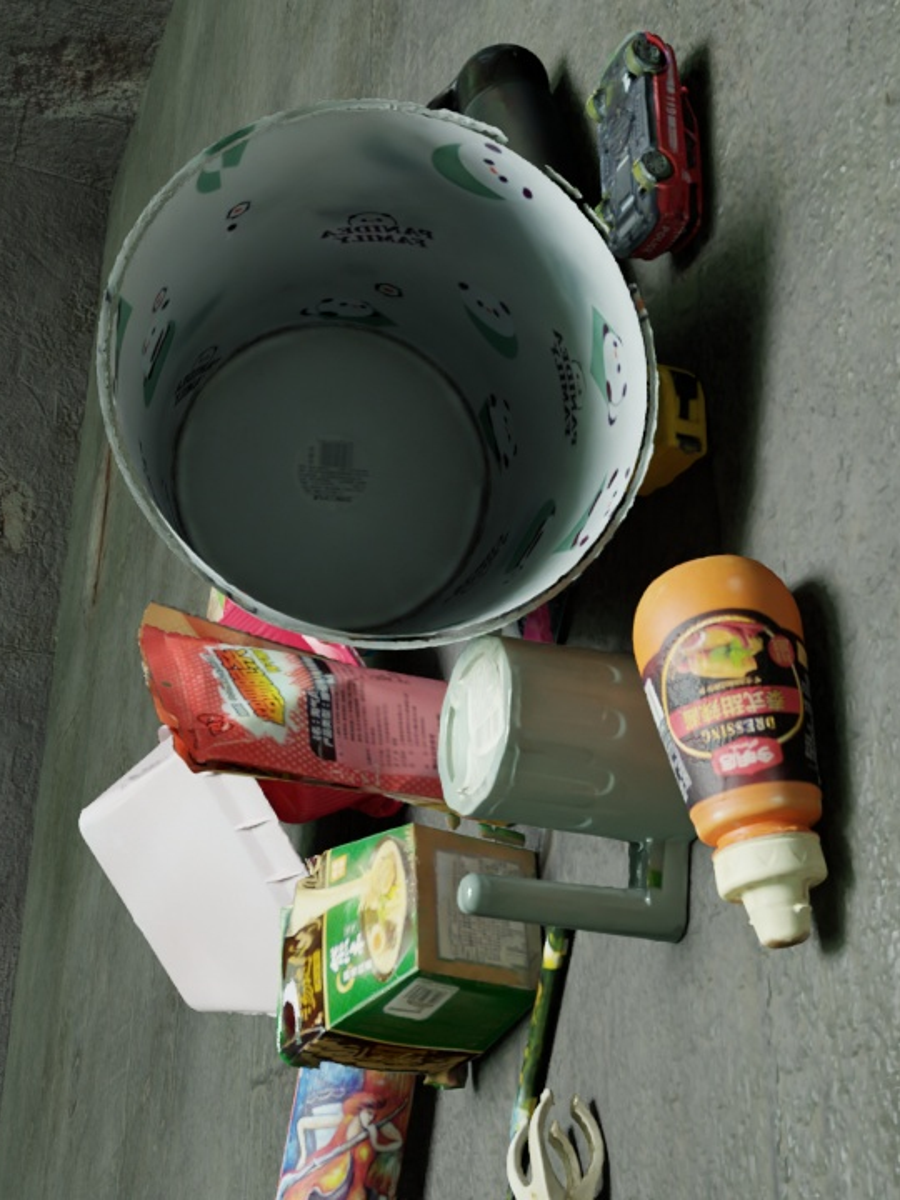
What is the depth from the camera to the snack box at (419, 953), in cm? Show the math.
Edges: (281, 949), (540, 947)
True size across the view ≈ 13.4 cm
Size in pixels = √((540 − 281)² + (949 − 947)²) = 259 px
Focal length ≈ 1530 px
Depth = focal length × true size / size in pixels = 1530 × 13.4 / 259 = 79.2 cm
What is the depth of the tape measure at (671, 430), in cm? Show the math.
Edges: (668, 365), (649, 495)
True size across the view ≈ 6.2 cm
Size in pixels = √((668 − 649)² + (495 − 365)²) = 131 px
Depth = focal length × true size / size in pixels = 1530 × 6.2 / 131 = 72.4 cm
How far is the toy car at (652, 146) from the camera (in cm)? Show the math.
Edges: (633, 33), (656, 258)
True size across the view ≈ 11.4 cm
Size in pixels = √((656 − 633)² + (258 − 33)²) = 226 px
Depth = focal length × true size / size in pixels = 1530 × 11.4 / 226 = 77.2 cm
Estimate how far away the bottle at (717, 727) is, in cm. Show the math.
Edges: (685, 562), (808, 938)
True size across the view ≈ 15.1 cm
Size in pixels = √((808 − 685)² + (938 − 562)²) = 396 px
Depth = focal length × true size / size in pixels = 1530 × 15.1 / 396 = 58.3 cm
